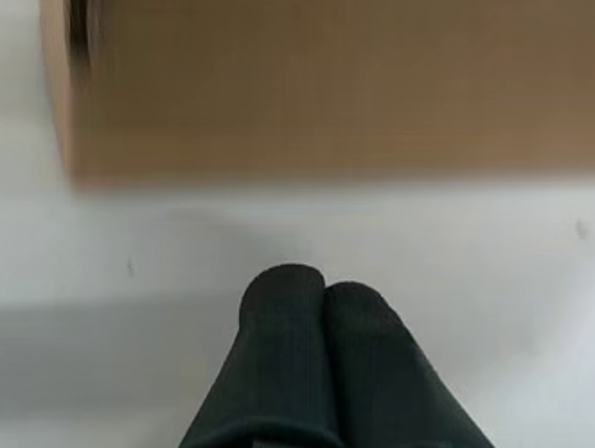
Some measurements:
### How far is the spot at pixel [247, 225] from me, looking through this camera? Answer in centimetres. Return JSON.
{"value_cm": 11.6}

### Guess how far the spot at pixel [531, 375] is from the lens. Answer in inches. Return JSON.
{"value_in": 4.4}

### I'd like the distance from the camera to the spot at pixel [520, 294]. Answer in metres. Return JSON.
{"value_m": 0.120}

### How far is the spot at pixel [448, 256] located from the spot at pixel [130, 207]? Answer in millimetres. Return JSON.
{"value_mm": 53}

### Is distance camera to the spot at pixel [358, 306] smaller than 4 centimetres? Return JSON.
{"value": false}

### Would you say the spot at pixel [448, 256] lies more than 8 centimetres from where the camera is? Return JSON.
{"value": true}

